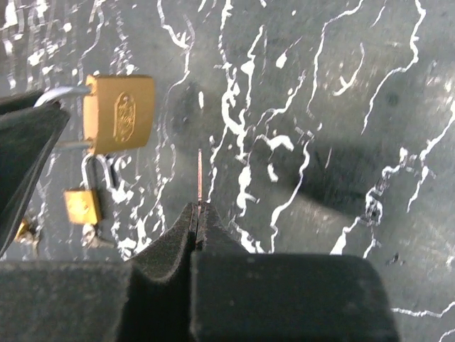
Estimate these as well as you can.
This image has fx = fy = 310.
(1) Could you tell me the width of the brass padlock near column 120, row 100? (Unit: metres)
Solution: 0.040 metres
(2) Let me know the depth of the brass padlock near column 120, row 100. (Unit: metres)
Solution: 0.175 metres
